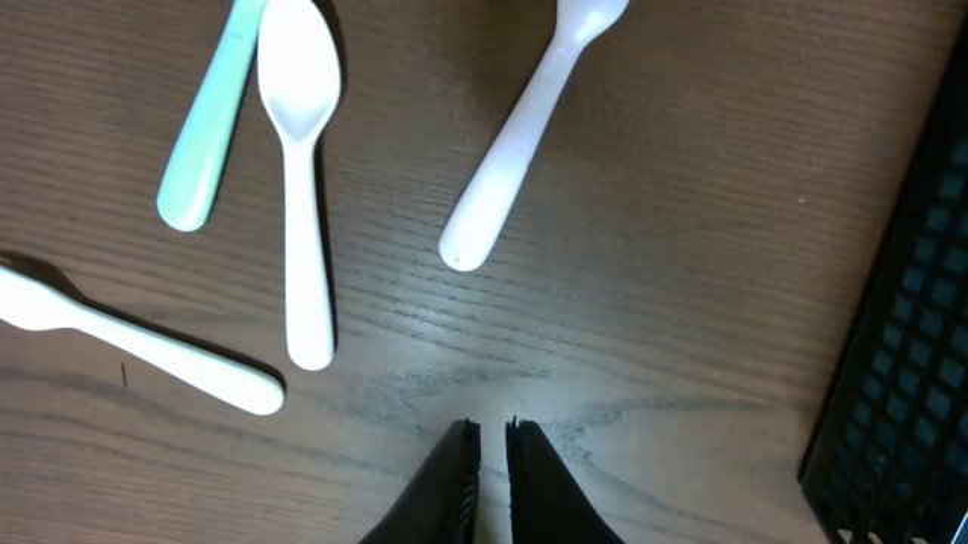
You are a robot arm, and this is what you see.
Input: Suppose the wrist-camera picture is spun 180 degrees. Of the teal handle at (x=192, y=173) or the white handle at (x=307, y=287), which ends up closer to the image's top?
Output: the white handle
Input: A vertical line starts at the photo's centre and slides sideways. To cross the teal handle at (x=192, y=173) before reaching a side edge, which way should it slide, right or left?
Output: left
Input: From the camera's view, would pushing the white serving spoon at (x=478, y=216) on its left side make it slide toward the white handle at (x=307, y=287)?
Output: no
Input: If rows were numbered upward starting from the bottom edge, which of the white handle at (x=307, y=287) or the teal handle at (x=192, y=173) would be in a lower-numbered row?
Output: the white handle
Input: Which direction, left or right, is a sideways-moving arm going if it passes over the teal handle at (x=192, y=173) before the white serving spoon at (x=478, y=216)?
Output: right
